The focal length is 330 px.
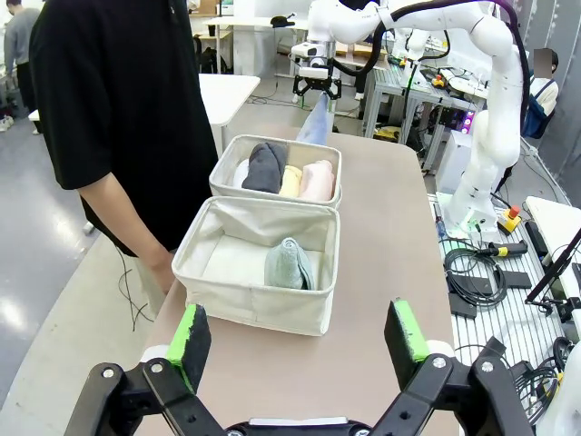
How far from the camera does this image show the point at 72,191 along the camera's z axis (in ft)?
7.206

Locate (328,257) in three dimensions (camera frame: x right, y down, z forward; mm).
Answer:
(75, 69, 620)

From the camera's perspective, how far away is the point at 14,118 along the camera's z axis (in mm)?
3199

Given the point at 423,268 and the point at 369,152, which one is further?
the point at 369,152

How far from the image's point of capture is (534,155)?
2937mm

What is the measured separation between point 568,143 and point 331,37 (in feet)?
10.109

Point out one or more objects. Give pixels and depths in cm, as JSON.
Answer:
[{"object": "pink roll", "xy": [316, 180], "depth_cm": 76.9}]

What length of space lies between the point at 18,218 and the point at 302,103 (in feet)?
9.900

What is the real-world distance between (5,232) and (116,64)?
2300 mm

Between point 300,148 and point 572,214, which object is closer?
point 300,148

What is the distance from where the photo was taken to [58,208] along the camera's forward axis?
6.704 ft

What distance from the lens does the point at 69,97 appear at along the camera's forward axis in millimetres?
416

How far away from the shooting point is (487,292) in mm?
837

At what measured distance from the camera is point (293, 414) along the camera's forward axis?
0.480m

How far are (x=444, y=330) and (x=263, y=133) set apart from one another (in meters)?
0.856

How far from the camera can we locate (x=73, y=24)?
36.9 cm

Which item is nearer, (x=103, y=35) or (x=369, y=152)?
(x=103, y=35)

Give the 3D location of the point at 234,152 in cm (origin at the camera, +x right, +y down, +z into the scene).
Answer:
(-13.9, -17.9, 82.6)
